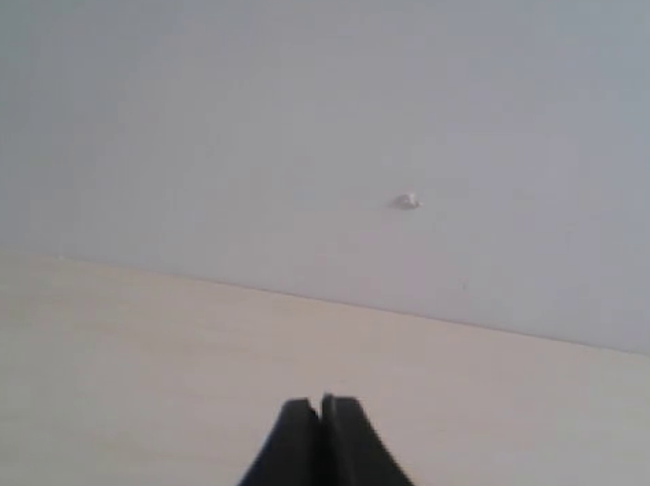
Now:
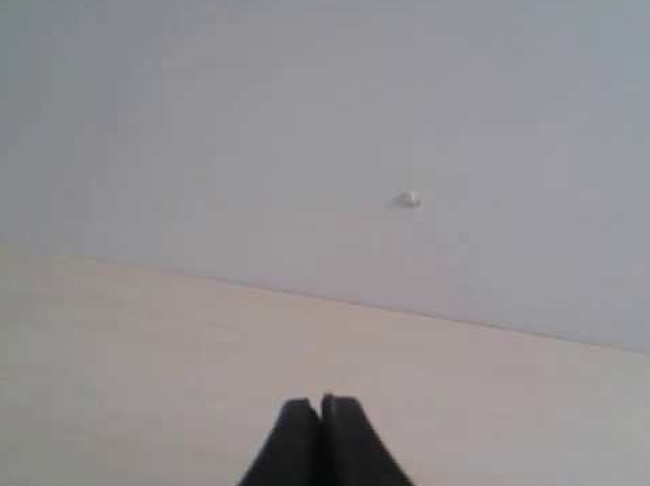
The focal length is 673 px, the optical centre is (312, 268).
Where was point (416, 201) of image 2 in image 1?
[415, 203]
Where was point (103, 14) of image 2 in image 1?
[100, 17]
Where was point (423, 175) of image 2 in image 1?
[421, 177]
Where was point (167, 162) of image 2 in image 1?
[166, 165]
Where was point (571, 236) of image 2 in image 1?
[569, 237]
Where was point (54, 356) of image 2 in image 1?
[52, 360]
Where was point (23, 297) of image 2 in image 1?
[22, 301]
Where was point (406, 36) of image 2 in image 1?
[403, 38]
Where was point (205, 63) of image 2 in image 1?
[202, 66]
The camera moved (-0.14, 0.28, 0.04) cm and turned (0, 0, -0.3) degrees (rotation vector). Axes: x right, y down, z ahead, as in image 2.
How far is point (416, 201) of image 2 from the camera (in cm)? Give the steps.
Same point in image 1: (415, 203)
Lens distortion: small
Without the rotation = (415, 203) rotated by (0, 0, 0.3) degrees = (415, 204)
Parallax in y = 204 - 201 = 3 px, too small to triangulate
Estimated depth: about 71.4 cm
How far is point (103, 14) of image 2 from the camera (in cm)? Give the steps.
Same point in image 1: (100, 17)
Lens distortion: small
Without the rotation = (100, 17) rotated by (0, 0, 0.3) degrees = (101, 16)
Parallax in x = 101 - 103 = -2 px, too small to triangulate
Estimated depth: about 62.8 cm
